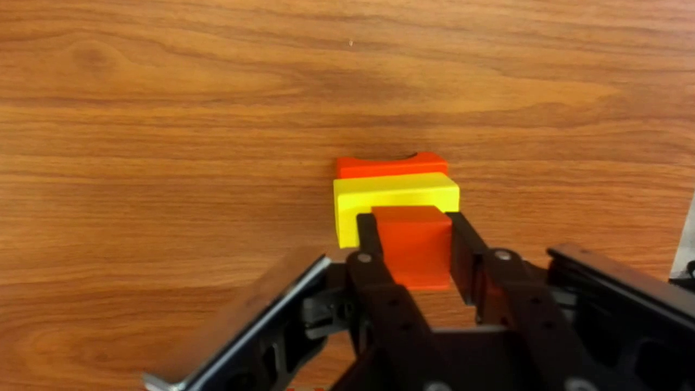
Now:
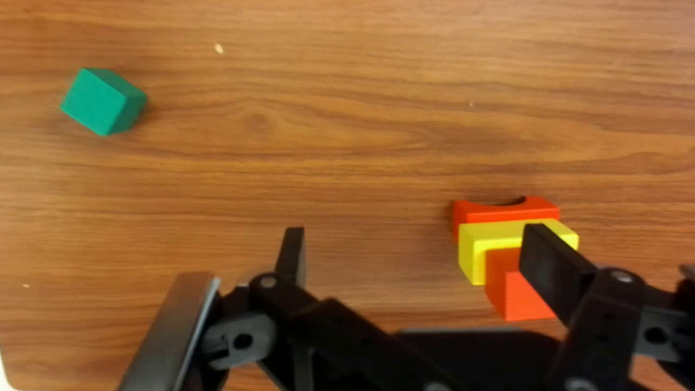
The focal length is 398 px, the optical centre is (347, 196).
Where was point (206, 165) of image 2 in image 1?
[32, 113]
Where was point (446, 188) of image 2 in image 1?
[329, 143]
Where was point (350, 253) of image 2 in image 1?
[222, 221]
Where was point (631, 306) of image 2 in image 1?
on the gripper
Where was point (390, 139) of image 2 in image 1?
[258, 84]
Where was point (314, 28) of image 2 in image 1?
out of view
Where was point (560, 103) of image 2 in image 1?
[451, 43]
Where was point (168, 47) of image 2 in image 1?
out of view
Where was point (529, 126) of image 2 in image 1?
[418, 70]
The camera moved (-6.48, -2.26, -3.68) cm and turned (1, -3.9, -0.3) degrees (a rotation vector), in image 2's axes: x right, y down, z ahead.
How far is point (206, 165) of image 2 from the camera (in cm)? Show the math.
Match in image 1: (32, 113)
Lens distortion: small
Corrected for the turn = (32, 113) rotated by (-1, 3.9, 0.3) degrees = (75, 123)
Shift in x = 75 − 206 = -131 px
Pixels from centre = 75 − 347 = -272 px
Depth = (focal length × move right − pixels from centre × move ahead) / shift = (398 × (-6.48) − (-272) × (-3.68)) / (-131) = (-2579.04 − 1000.96) / (-131) = -3580 / (-131) = 27.3 cm
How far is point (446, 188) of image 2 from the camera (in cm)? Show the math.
Match in image 1: (329, 143)
Lens distortion: small
Corrected for the turn = (329, 143) rotated by (-1, 3.9, 0.3) degrees = (356, 150)
Shift in x = 356 − 446 = -90 px
Pixels from centre = 356 − 347 = 9 px
Depth = (focal length × move right − pixels from centre × move ahead) / shift = (398 × (-6.48) − 9 × (-3.68)) / (-90) = (-2579.04 − (-33.12)) / (-90) = -2545.92 / (-90) = 28.3 cm
